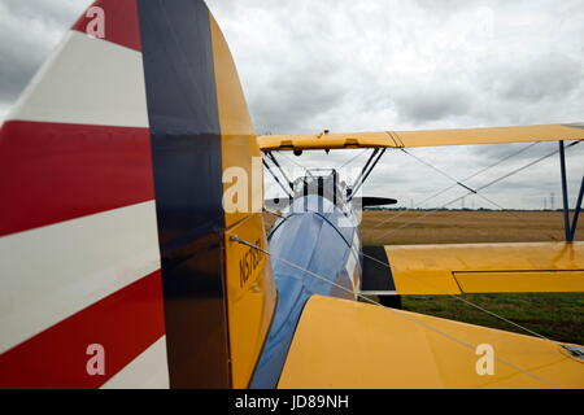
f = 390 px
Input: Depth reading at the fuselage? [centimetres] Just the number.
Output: 248
